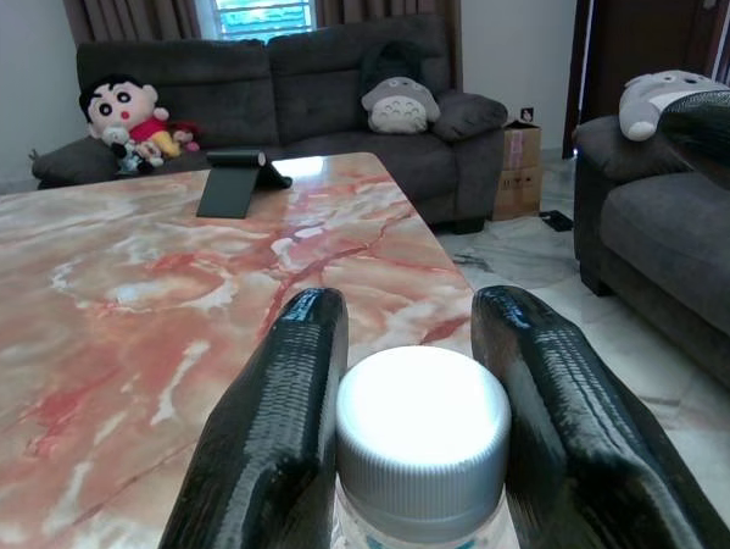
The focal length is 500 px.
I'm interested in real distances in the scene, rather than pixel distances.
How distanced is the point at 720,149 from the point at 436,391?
0.436 feet

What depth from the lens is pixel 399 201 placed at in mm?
580

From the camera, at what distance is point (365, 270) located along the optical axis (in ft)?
1.40

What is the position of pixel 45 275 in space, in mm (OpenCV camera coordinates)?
(-309, 1, 481)

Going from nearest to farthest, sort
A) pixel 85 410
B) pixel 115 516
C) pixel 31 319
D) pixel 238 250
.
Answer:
pixel 115 516
pixel 85 410
pixel 31 319
pixel 238 250

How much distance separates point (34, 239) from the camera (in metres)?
0.57

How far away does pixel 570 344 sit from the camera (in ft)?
0.23

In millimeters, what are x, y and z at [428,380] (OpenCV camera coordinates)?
(10, 17, 82)

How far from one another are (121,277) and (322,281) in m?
0.19

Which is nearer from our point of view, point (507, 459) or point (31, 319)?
point (507, 459)

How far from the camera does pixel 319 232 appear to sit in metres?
0.51

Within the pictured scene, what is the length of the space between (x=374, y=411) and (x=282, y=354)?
0.02m

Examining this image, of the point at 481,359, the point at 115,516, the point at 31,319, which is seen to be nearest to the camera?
the point at 481,359

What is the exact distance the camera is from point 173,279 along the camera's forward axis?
44.3 cm

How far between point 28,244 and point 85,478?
1.355ft

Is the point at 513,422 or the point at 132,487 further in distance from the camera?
the point at 132,487

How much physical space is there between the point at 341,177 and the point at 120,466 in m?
0.50

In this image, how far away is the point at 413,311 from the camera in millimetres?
363

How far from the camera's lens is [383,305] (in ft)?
1.23

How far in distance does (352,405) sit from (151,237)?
0.53 m

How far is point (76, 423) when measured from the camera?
28.7cm

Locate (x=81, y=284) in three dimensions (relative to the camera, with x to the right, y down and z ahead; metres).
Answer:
(-0.259, 0.009, 0.453)

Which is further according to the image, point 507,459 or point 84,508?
point 84,508
